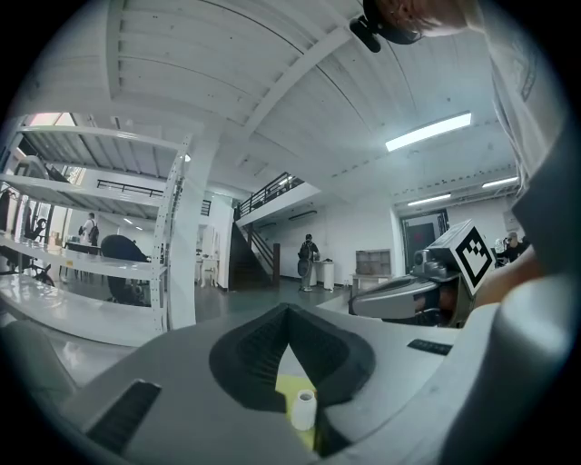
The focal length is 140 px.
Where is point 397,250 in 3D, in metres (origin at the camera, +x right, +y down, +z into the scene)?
(2.698, 0.471, 2.933)

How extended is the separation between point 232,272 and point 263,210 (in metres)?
2.380

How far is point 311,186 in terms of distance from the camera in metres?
3.234

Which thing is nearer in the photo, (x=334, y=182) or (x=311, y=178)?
(x=311, y=178)

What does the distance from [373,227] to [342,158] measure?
1.930 m

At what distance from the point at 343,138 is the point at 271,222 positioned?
13.918 ft

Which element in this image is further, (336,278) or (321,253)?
(321,253)

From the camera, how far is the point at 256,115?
1.374m

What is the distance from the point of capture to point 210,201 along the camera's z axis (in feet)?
20.678

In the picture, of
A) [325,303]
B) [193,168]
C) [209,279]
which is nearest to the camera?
[193,168]

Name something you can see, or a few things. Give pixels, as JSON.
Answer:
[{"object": "vase", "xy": [301, 410]}]

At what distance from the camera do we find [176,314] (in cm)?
87.8

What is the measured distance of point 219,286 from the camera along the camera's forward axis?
123.81 inches

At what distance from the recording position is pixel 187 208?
1092 mm

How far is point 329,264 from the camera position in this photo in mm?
3610

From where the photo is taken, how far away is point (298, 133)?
1750 millimetres

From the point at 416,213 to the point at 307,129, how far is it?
5549mm

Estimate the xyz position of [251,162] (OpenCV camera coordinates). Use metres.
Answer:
(-1.891, -3.437, 6.208)
